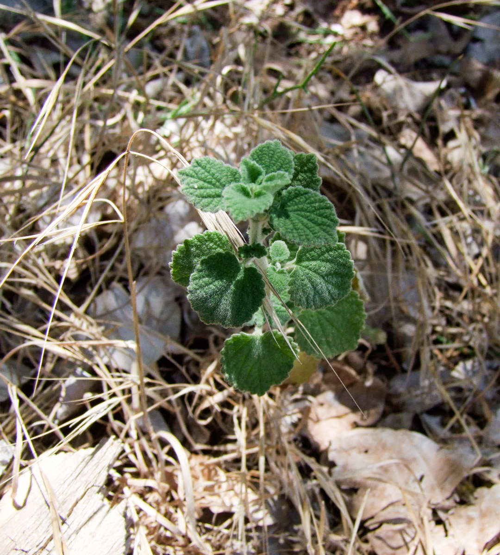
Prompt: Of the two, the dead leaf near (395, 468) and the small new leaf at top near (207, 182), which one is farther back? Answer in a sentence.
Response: The farther one is the dead leaf.

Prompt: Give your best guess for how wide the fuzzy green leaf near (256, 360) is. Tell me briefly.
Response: Around 3.3 cm, I'd say.

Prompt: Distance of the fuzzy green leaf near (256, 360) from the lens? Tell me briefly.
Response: Looks like 30.6 cm.

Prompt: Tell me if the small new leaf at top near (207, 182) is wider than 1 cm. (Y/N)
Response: Y.

